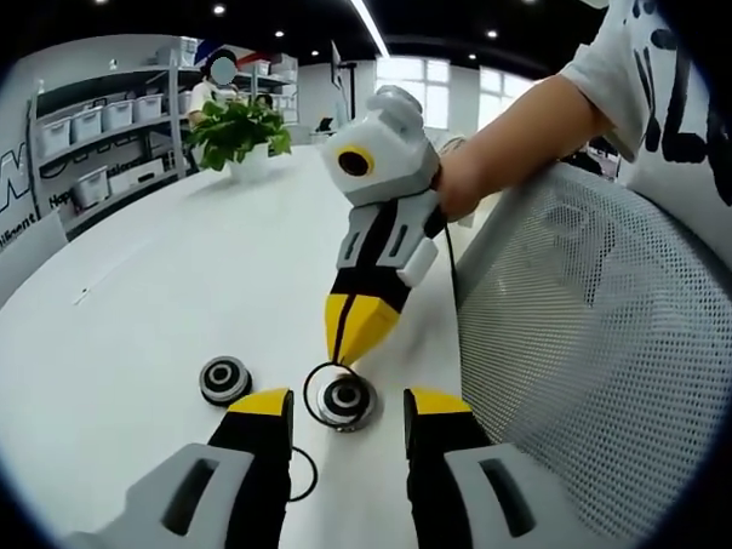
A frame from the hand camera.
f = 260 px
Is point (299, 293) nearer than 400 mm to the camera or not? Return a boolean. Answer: True
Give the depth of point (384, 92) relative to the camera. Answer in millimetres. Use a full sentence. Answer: The camera sees point (384, 92) at a depth of 149 mm.
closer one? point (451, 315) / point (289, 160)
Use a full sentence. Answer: Between point (451, 315) and point (289, 160), the one closer to the camera is point (451, 315).
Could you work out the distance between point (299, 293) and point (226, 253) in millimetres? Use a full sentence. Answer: distance from point (299, 293) to point (226, 253) is roughly 167 mm
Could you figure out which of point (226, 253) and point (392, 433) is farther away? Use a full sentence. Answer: Depth comparison of point (226, 253) and point (392, 433): the farther is point (226, 253).
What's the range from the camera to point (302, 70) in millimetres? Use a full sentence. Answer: From where the picture was taken, point (302, 70) is about 4184 mm away.
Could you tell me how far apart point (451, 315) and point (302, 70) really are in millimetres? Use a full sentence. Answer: The distance of point (451, 315) from point (302, 70) is about 6159 mm.
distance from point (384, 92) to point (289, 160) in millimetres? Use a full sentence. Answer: The direct distance between point (384, 92) and point (289, 160) works out to 1105 mm.
